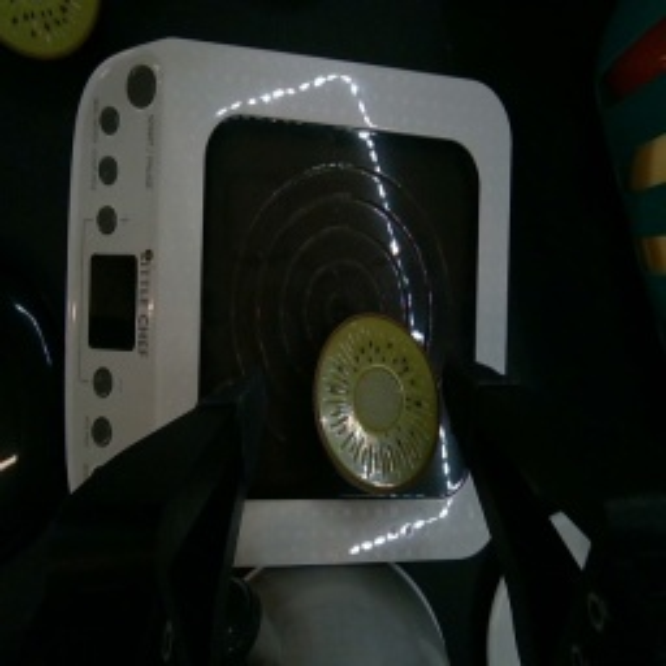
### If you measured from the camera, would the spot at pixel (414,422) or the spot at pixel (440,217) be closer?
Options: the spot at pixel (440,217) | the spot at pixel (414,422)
the spot at pixel (414,422)

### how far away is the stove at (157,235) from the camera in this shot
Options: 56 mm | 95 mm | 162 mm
162 mm

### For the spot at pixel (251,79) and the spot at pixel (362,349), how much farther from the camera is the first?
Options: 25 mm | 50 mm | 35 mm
35 mm

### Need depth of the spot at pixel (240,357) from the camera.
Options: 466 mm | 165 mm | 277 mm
165 mm

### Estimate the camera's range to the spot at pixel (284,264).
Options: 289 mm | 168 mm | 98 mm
168 mm

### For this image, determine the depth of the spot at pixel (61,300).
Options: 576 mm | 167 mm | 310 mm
167 mm

